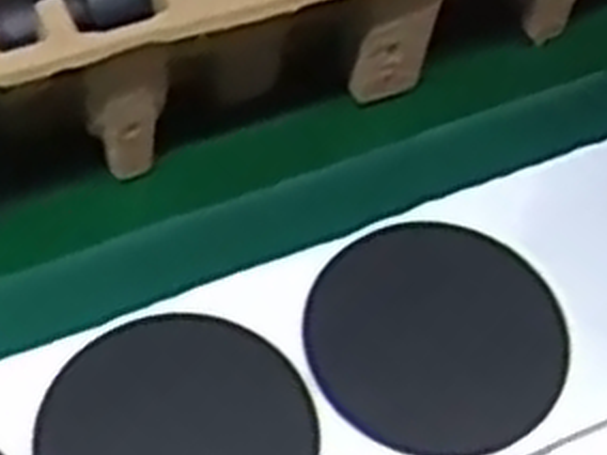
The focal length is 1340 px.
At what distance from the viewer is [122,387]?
0.473 metres

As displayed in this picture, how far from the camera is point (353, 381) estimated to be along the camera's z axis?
467 mm

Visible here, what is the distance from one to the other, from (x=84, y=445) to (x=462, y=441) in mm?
129

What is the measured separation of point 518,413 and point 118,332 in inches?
5.70

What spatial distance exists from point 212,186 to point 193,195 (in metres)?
0.011

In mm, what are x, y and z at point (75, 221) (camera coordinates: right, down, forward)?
(-108, -3, 635)

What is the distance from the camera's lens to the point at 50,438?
0.457 m

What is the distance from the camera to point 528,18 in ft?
2.167

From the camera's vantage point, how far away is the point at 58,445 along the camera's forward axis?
17.94 inches

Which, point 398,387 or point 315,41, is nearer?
point 398,387

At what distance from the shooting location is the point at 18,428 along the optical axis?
45.6cm

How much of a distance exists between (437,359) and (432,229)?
0.179 ft

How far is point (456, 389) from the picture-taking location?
0.474 meters

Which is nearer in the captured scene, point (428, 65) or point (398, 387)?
point (398, 387)

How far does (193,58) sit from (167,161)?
0.073 m

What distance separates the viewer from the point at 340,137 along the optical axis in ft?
2.190

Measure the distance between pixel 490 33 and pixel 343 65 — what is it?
80 mm

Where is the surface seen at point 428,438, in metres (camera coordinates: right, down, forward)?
(0.043, 0.072, 0.462)

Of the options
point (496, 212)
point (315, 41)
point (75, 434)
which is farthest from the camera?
point (315, 41)

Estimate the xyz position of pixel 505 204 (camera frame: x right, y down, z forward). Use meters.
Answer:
(0.079, -0.009, 0.520)

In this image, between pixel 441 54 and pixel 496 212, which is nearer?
pixel 496 212

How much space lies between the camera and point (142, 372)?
1.559ft

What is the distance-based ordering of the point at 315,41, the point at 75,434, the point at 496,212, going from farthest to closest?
the point at 315,41 > the point at 496,212 > the point at 75,434
